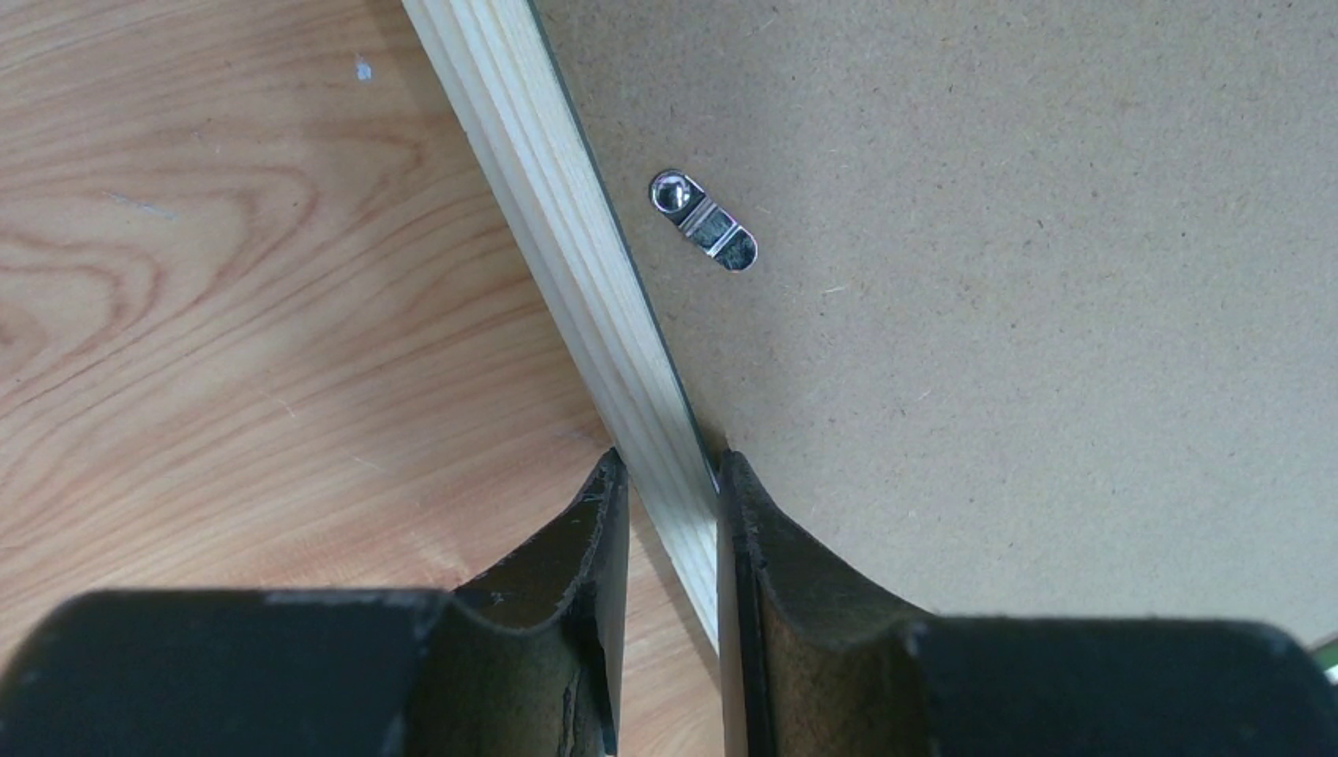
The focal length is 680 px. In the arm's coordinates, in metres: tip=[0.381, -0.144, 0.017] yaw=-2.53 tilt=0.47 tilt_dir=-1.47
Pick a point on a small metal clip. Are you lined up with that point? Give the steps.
Small metal clip: at (680, 201)
Where the gripper would land: (675, 465)
Offset right in the picture ≈ 0.000 m
Offset up in the picture ≈ 0.056 m
Picture right, in the arm's axes = (cos(yaw), sin(yaw)) = (cos(-2.53), sin(-2.53)) = (-0.819, -0.574)
Picture up, in the arm's axes = (-sin(yaw), cos(yaw)) = (0.574, -0.819)
Move = offset right × picture right + offset up × picture up = 0.000 × (-0.819, -0.574) + 0.056 × (0.574, -0.819) = (0.032, -0.046) m
Target = tip + move = (0.381, -0.144) + (0.032, -0.046) = (0.413, -0.190) m
Length of the move = √(0.032² + (-0.046)²) = 0.056 m
Lined up (within 0.02 m)? 0.056 ≥ 0.02, so no
